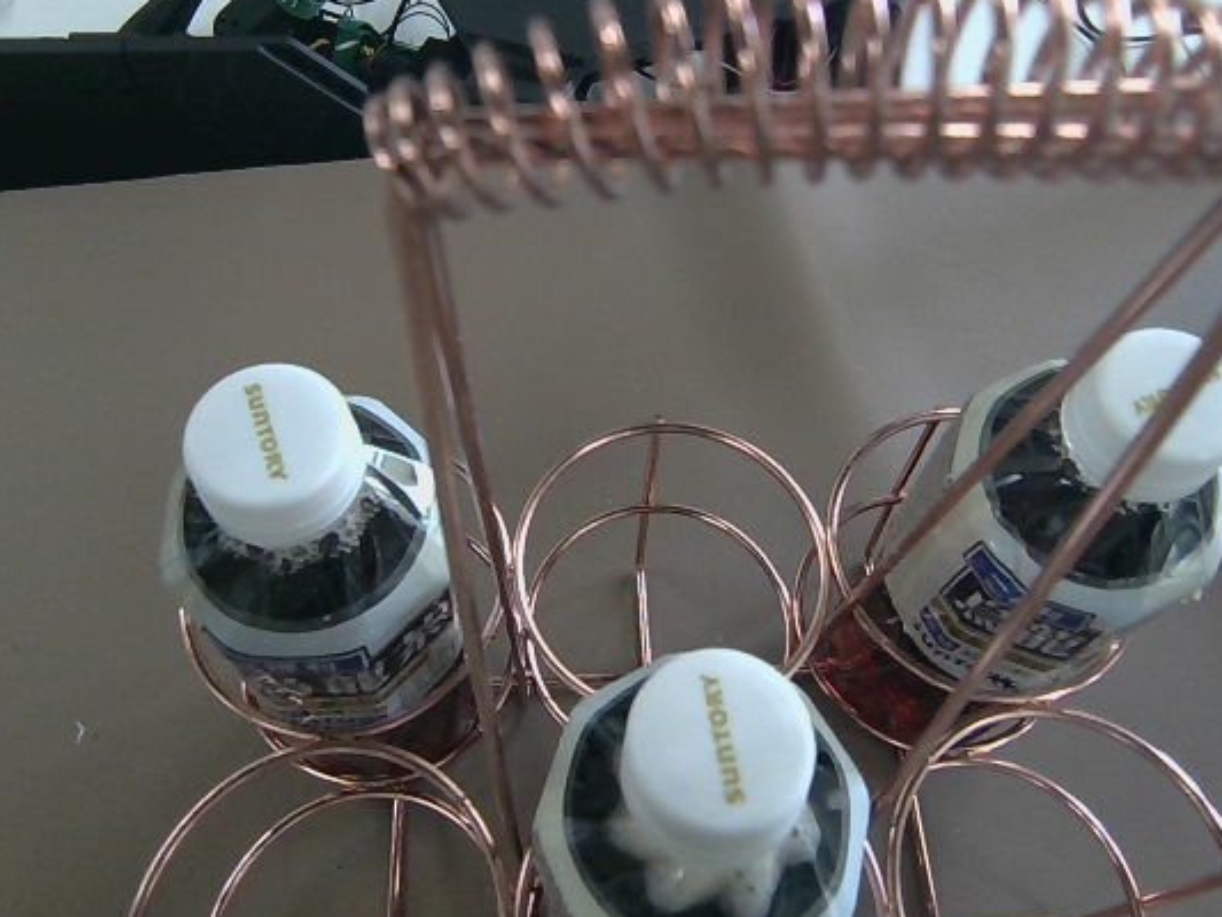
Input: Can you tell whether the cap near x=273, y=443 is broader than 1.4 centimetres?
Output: Yes
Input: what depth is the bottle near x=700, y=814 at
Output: 16.1 centimetres
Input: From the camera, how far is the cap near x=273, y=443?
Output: 18.9 centimetres
